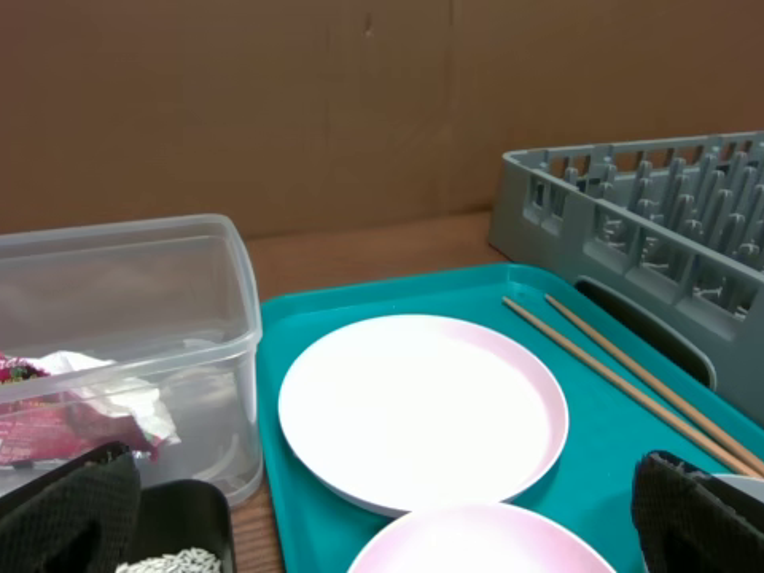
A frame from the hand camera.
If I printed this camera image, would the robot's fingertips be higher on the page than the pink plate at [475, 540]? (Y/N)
Y
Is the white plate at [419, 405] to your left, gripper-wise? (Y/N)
N
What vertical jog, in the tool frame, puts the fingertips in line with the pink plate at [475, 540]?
Down by 0.134 m
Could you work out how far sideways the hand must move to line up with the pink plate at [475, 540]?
Right by 0.040 m
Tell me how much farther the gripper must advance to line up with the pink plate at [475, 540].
0.089 m
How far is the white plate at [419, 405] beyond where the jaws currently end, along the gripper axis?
0.215 m
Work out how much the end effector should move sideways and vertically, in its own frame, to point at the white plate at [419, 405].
Right by 0.022 m; down by 0.158 m
